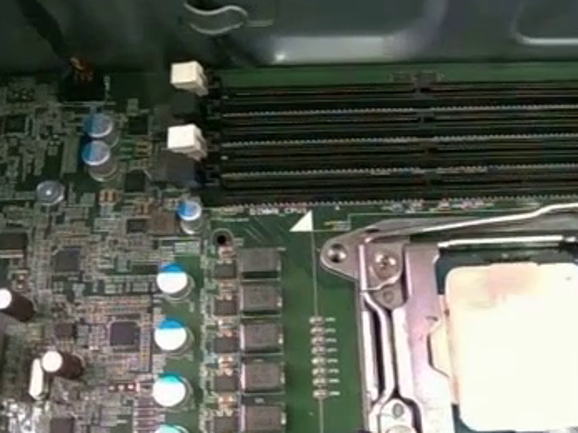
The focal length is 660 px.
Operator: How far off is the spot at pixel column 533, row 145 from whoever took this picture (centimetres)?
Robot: That's 19.6 centimetres.
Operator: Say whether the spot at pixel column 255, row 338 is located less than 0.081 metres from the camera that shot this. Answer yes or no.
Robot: no
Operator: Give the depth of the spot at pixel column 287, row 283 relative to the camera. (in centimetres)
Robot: Somewhere near 18.5 centimetres.
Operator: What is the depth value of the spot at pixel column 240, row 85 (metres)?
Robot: I'd estimate 0.207 metres.
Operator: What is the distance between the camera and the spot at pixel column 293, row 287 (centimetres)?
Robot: About 18.5 centimetres.
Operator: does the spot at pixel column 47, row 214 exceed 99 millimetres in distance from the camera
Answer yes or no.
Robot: yes
